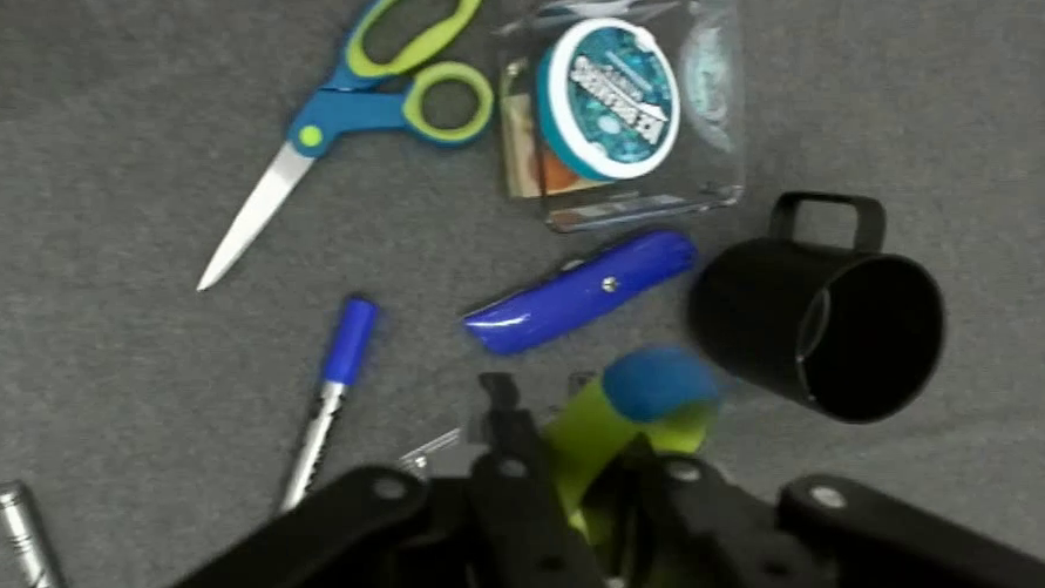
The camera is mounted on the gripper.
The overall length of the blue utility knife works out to 5.1 inches.
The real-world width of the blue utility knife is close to 1.3 inches.
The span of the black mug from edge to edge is 4.4 inches.
